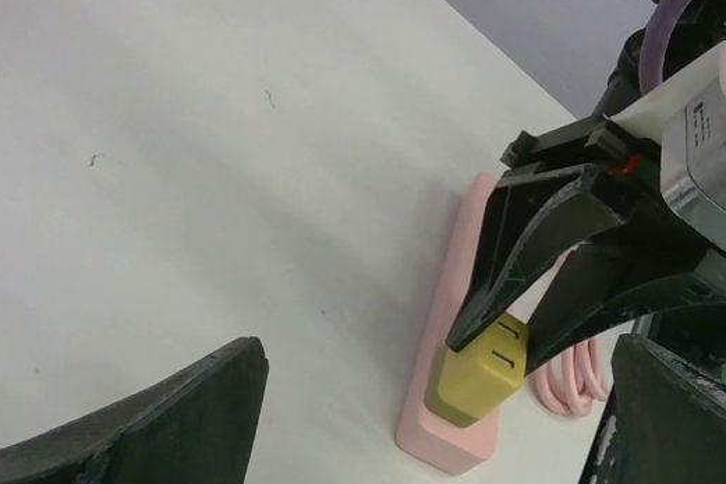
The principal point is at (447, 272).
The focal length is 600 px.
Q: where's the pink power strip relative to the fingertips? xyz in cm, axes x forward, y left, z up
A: [13.4, -0.4, -6.4]
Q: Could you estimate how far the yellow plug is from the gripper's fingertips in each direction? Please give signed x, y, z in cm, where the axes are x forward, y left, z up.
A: [11.2, -1.4, -2.8]
